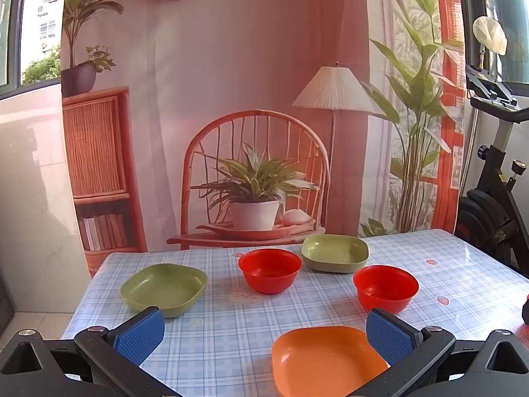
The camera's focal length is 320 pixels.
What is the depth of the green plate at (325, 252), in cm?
72.1
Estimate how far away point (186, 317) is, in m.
0.517
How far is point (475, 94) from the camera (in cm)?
86.1
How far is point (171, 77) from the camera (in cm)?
73.1
